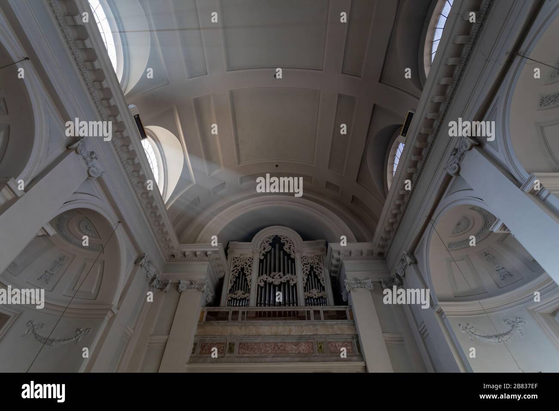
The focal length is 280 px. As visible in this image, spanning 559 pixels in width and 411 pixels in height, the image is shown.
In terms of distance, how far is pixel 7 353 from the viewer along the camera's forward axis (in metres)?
5.34

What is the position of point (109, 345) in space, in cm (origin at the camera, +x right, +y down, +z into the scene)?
(-370, 304, 612)

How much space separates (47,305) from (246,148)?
24.1ft

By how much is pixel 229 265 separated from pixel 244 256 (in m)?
0.63

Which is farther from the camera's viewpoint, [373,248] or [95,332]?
[373,248]

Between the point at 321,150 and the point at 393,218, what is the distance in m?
3.86

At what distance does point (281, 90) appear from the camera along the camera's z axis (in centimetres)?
910

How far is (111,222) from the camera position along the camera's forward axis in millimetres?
6254

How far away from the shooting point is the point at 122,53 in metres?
7.00

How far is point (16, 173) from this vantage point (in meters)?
4.03

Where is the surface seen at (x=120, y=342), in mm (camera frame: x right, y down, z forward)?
(-3718, 3196, 6551)

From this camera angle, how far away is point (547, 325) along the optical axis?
5.80 m

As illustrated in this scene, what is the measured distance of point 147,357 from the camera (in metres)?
6.94

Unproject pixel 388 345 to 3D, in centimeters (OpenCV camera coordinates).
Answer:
(278, 355, 712)

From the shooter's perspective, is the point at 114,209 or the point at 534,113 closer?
the point at 534,113

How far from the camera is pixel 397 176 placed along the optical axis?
6.90 meters

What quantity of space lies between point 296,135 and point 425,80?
4.91 metres

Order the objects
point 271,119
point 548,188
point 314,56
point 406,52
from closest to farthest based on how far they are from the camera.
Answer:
point 548,188
point 406,52
point 314,56
point 271,119

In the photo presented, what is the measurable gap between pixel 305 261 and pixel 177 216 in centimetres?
484

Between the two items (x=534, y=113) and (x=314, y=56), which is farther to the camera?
(x=314, y=56)

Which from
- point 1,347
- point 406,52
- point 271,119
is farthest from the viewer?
point 271,119

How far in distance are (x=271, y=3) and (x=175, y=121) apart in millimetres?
4210

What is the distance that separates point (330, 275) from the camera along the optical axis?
383 inches
